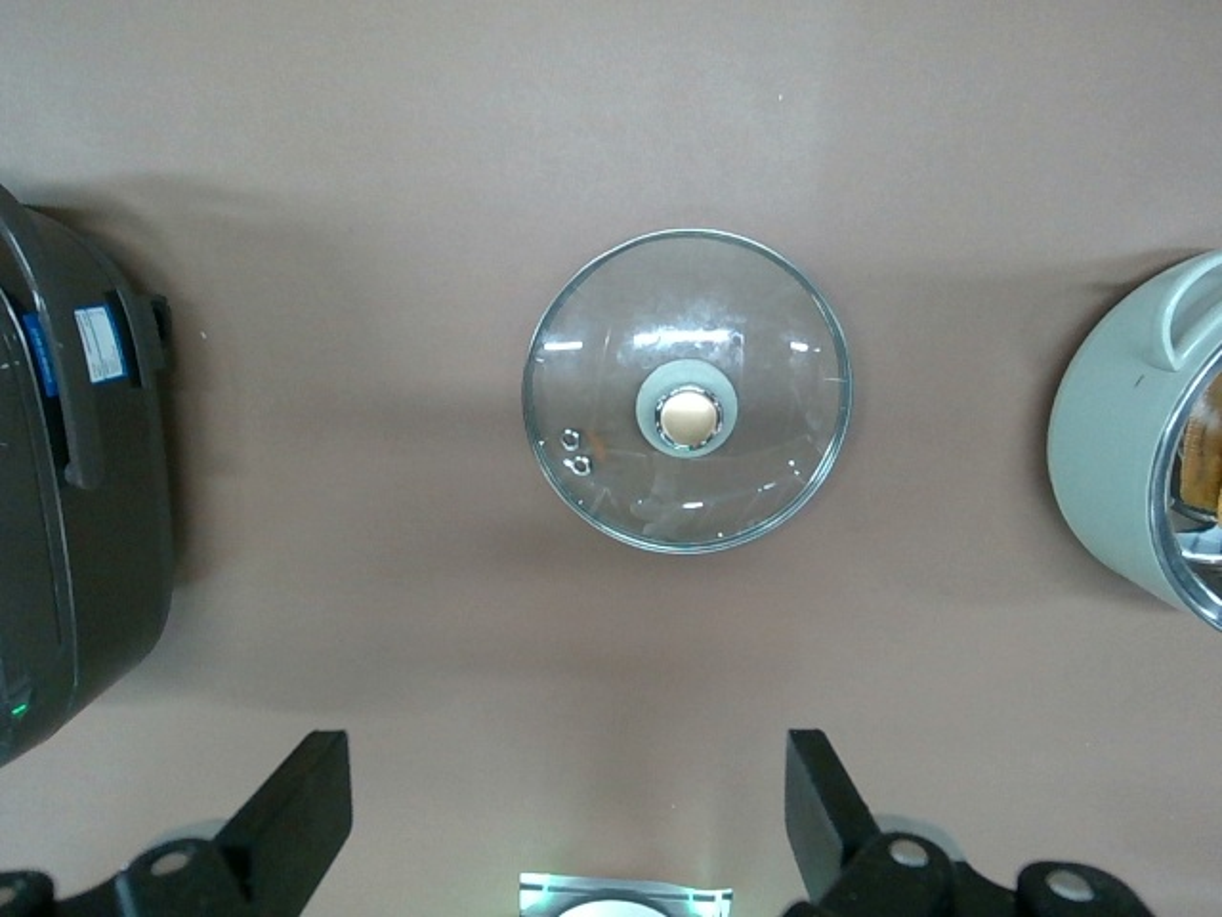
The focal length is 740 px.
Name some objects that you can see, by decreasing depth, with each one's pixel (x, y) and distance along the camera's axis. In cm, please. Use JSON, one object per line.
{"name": "round glass lid", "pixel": [688, 390], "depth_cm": 49.5}
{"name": "black rice cooker", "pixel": [86, 541], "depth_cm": 44.3}

